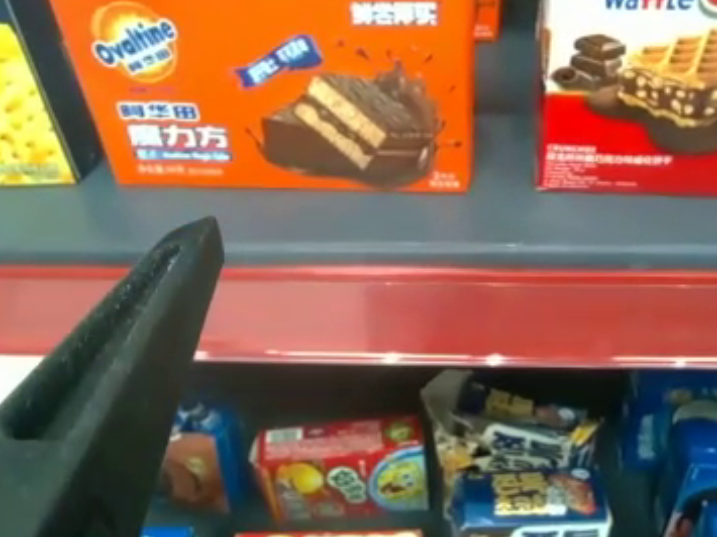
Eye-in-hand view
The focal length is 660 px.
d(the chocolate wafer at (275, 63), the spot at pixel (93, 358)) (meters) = 0.217
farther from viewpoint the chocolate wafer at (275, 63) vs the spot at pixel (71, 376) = chocolate wafer at (275, 63)
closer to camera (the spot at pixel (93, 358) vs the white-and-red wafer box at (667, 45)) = spot at pixel (93, 358)
